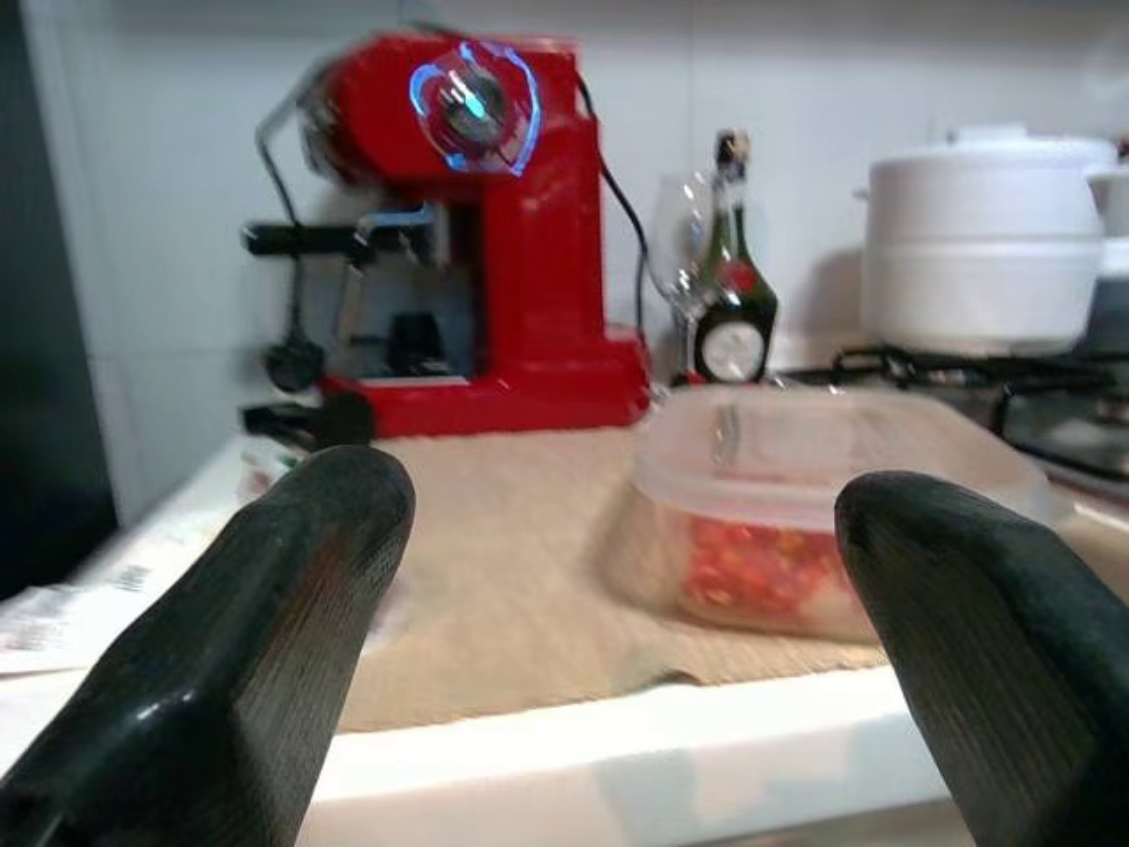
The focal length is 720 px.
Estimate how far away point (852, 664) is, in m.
0.237
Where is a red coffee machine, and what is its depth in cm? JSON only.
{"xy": [468, 127], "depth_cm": 50.6}
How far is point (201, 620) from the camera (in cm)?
6.1
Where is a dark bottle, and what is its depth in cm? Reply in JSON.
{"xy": [734, 327], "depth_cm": 67.7}
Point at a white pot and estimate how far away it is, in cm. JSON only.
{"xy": [990, 254], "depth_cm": 58.9}
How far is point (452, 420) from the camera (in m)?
0.549
